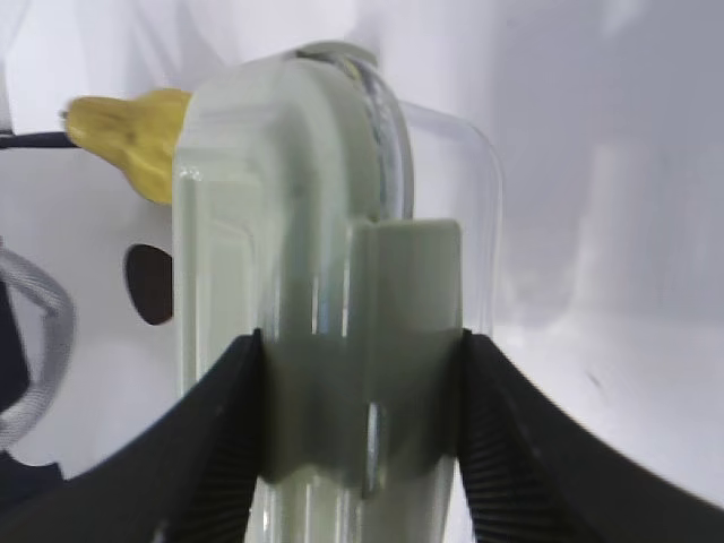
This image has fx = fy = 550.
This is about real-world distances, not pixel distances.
point (138, 354) → point (704, 391) length = 0.304 m
point (138, 354) camera range = 0.348 m
closer to viewer point (672, 151) vs point (70, 59) = point (672, 151)
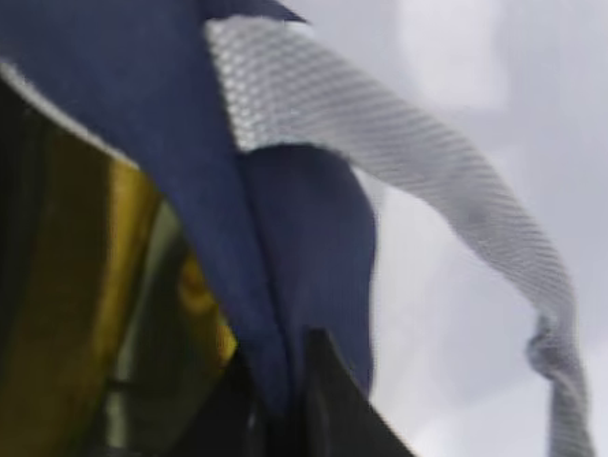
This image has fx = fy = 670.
point (480, 33) → point (534, 393) length = 0.164 m
point (564, 190) camera range = 0.304 m
closer to viewer point (470, 283) vs point (261, 394) = point (261, 394)
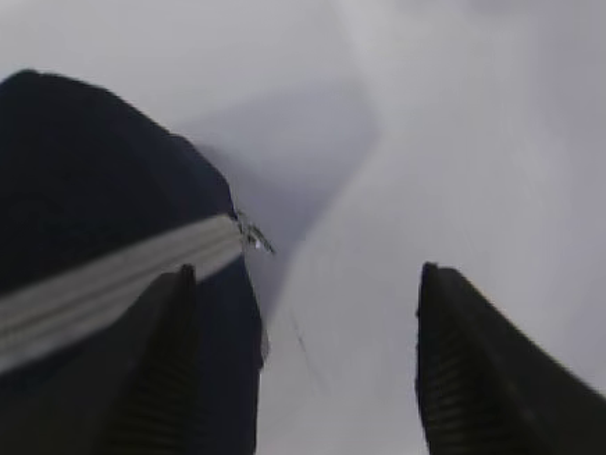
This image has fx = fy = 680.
point (316, 288) → point (566, 6) length = 0.200 m
point (566, 6) camera range = 0.356 m
closer to viewer point (127, 71) vs point (139, 327) = point (139, 327)
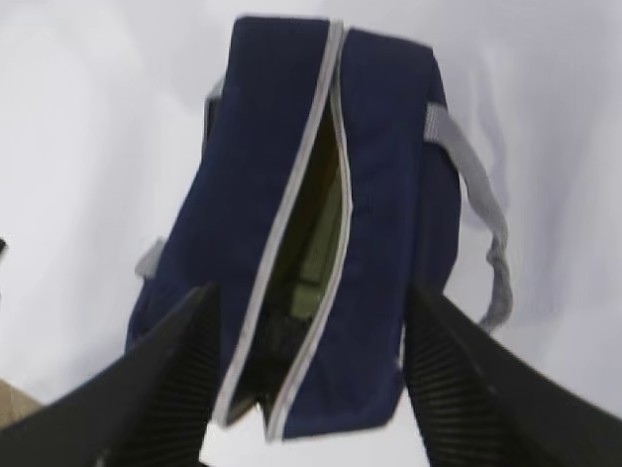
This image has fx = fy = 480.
point (183, 221) → point (415, 160) length = 0.112 m
point (568, 355) camera range = 0.386 m
closer to viewer point (545, 140) vs point (183, 221) = point (183, 221)
